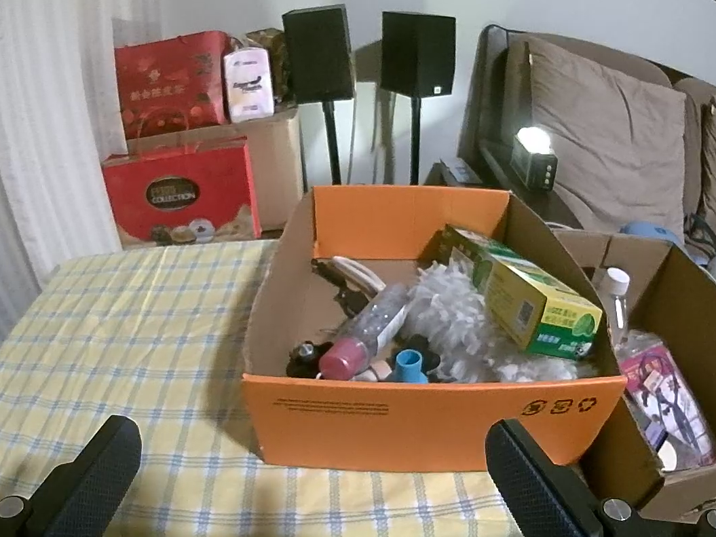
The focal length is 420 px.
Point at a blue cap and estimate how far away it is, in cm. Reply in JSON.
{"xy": [410, 366], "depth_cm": 25.9}
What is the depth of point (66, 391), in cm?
34.8
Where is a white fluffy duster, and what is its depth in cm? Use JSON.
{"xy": [450, 322], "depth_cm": 31.4}
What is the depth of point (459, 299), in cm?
31.6
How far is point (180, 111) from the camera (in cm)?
77.2
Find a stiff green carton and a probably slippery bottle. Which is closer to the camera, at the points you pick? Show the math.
Stiff green carton: at (535, 302), depth ≈ 25.0 cm
Probably slippery bottle: at (372, 322), depth ≈ 33.3 cm
Comparison: 25.0 < 33.3
Closer: stiff green carton
